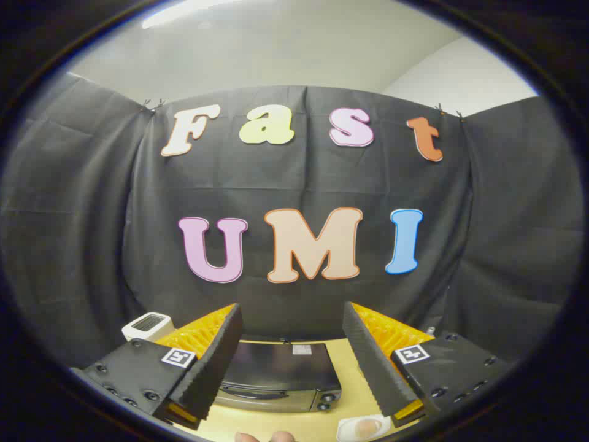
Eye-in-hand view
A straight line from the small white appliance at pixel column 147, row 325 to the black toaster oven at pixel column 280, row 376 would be 49.7 centimetres long.
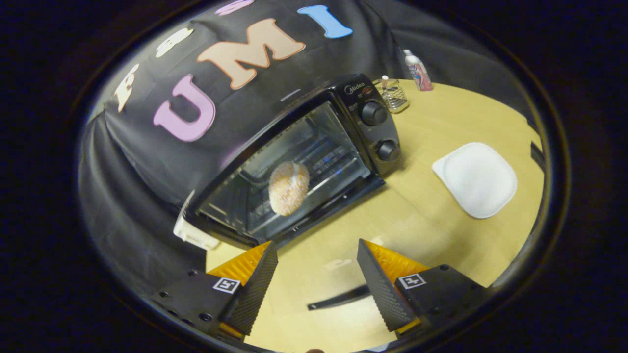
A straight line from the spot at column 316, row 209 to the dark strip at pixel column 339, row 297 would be 16.4 centimetres long.
